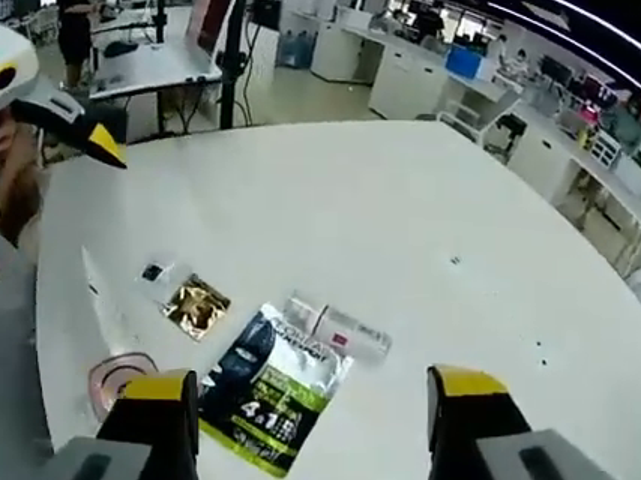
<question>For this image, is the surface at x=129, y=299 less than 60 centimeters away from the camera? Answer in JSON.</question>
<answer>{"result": true}</answer>
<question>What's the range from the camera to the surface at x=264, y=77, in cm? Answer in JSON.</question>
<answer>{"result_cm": 201.6}</answer>
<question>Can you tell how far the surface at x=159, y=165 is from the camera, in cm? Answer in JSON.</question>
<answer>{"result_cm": 49.7}</answer>
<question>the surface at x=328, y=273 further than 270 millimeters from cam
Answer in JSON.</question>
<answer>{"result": true}</answer>
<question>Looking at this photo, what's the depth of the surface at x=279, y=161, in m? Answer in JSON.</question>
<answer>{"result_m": 0.578}</answer>
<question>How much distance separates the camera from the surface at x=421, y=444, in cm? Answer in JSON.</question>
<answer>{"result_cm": 26.4}</answer>
